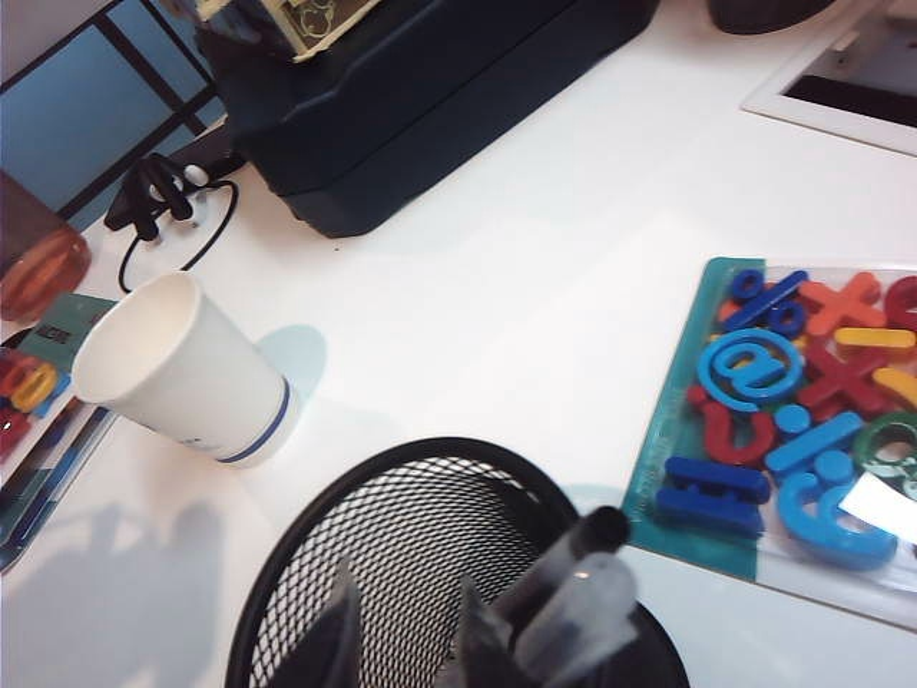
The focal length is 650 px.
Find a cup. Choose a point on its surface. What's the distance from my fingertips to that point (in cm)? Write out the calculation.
Where the fingertips would meet: at (405, 595), depth ≈ 9.6 cm
Cup: at (166, 361), depth ≈ 27.2 cm
Forward = object depth - fingertip depth = 27.2 - 9.6 = 17.6 cm
Right of the fingertips ≈ -11.6 cm
Down from the fingertips ≈ -2.9 cm
Distance = sqrt(forward^2 + right^2 + down^2) = sqrt(17.6^2 + (-11.6)^2 + (-2.9)^2) = 21.3 cm
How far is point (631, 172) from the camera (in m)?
0.341
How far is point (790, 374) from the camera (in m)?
0.223
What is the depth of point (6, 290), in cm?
56.4
